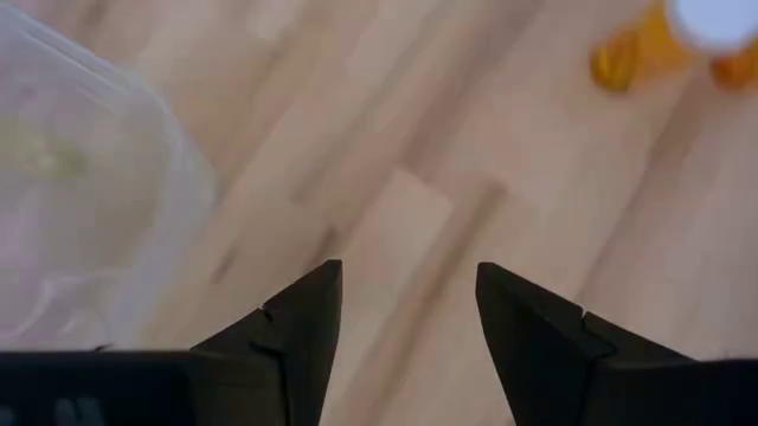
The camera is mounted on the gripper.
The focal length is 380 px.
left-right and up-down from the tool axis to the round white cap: 14.8 cm right and 8.0 cm up
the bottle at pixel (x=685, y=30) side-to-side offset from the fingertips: 13.5 cm right
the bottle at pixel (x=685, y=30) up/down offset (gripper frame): 7.7 cm up
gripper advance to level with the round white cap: 10.6 cm
